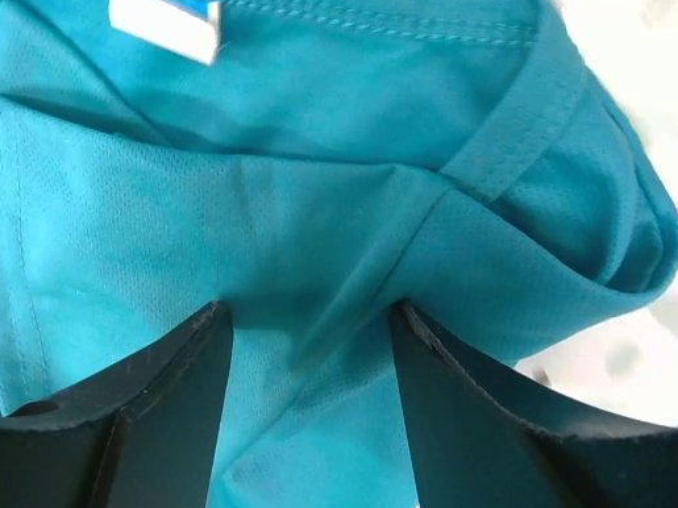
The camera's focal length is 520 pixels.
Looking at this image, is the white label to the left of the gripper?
Yes.
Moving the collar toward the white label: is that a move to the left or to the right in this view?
left
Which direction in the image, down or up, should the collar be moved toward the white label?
up
